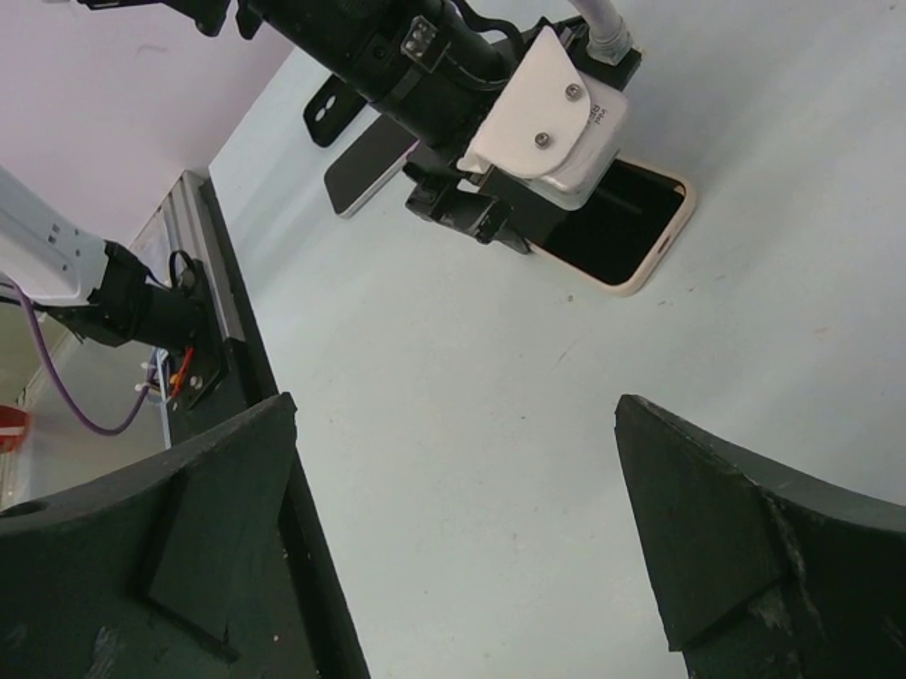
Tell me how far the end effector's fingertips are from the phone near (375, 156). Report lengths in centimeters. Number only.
40.5
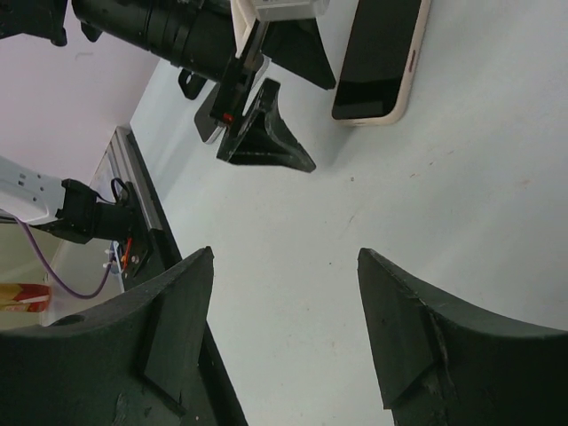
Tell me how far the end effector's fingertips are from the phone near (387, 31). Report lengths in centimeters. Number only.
25.8
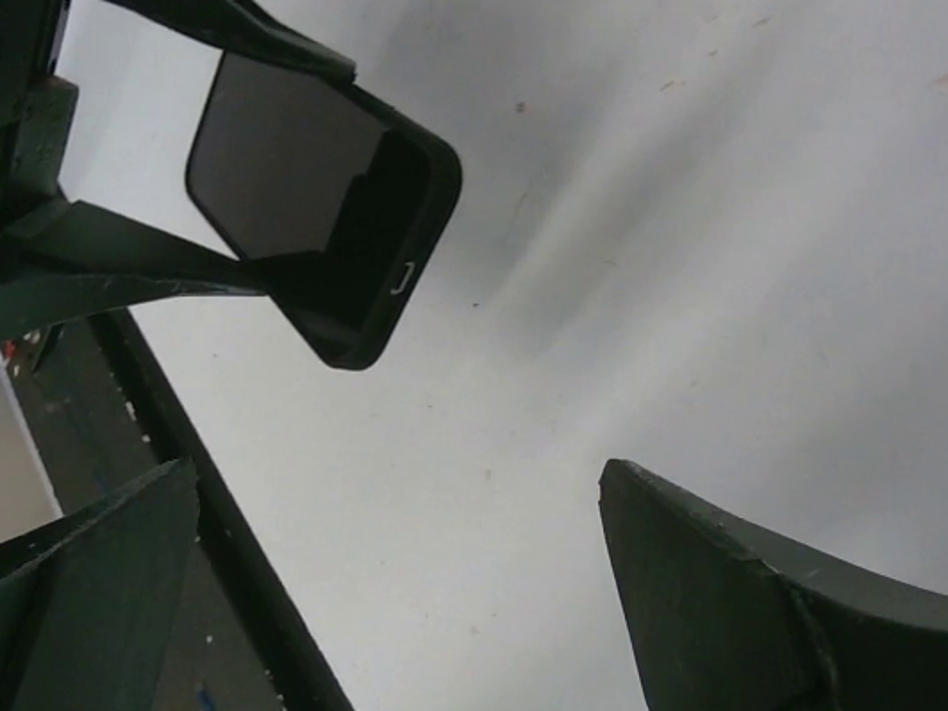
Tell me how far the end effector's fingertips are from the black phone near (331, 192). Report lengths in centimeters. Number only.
11.7
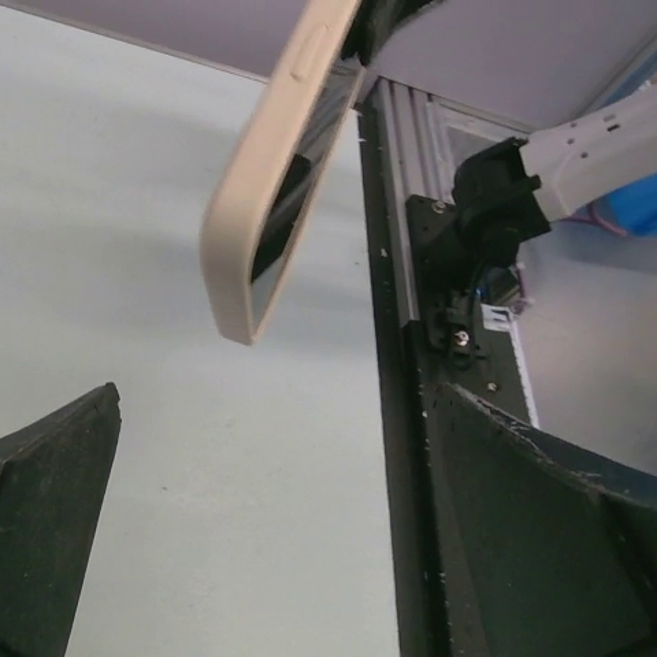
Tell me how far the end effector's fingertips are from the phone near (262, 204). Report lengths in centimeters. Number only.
5.7
